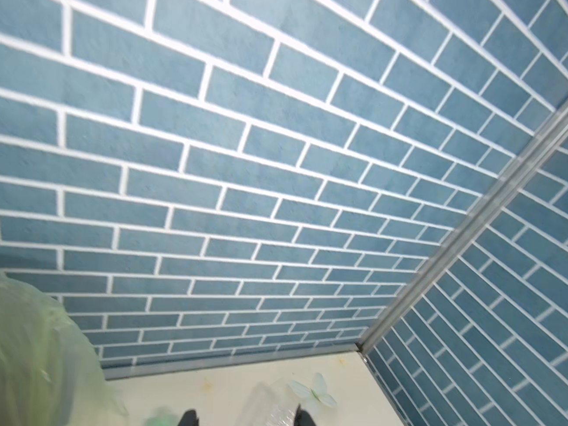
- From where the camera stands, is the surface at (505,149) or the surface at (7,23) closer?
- The surface at (7,23) is closer.
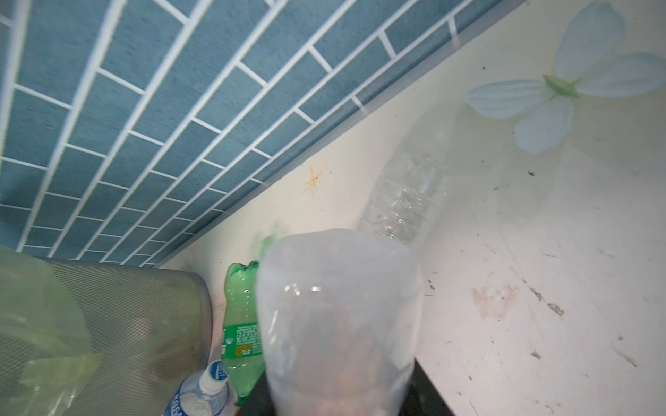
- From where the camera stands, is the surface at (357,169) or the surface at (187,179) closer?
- The surface at (357,169) is closer.
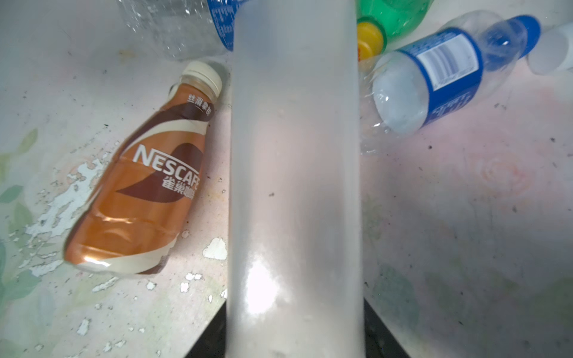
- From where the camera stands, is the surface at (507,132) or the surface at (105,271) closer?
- The surface at (105,271) is closer.
